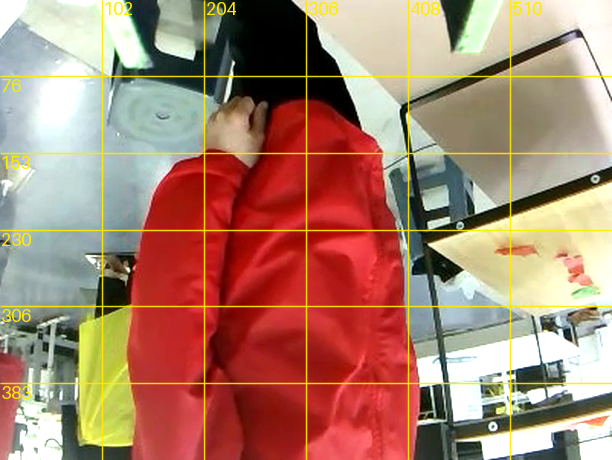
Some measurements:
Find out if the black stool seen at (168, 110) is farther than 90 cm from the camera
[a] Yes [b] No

[a]

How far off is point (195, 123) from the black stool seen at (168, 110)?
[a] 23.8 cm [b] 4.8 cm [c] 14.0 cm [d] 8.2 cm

[d]

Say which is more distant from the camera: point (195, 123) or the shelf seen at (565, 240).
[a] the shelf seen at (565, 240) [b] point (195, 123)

[b]

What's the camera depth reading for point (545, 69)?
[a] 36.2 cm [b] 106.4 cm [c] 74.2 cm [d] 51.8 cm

[d]

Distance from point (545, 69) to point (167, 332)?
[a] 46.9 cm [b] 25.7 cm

[a]

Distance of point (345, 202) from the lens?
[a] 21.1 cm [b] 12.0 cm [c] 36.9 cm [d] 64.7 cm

[d]

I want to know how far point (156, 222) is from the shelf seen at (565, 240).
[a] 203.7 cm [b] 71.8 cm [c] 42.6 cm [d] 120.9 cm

[c]

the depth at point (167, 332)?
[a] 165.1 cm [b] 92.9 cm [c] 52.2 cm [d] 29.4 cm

[c]

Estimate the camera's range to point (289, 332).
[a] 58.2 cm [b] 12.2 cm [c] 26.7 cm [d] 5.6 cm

[a]

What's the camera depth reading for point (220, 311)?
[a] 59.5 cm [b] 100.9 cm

[a]

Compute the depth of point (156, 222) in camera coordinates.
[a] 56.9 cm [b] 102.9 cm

[a]

